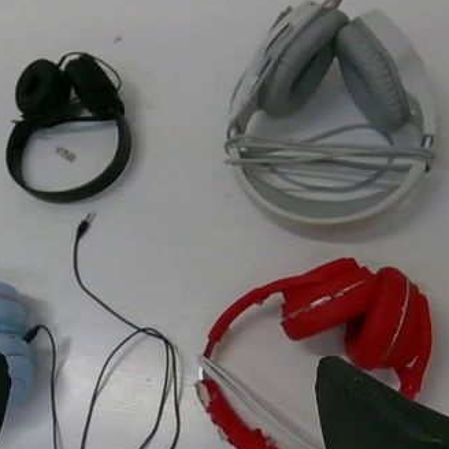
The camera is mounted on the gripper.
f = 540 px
(1) How far is the headphones at x=312, y=178 from the end of the gripper fingers? Report lengths in inches. A rough figure will do.
Solution: ~17in
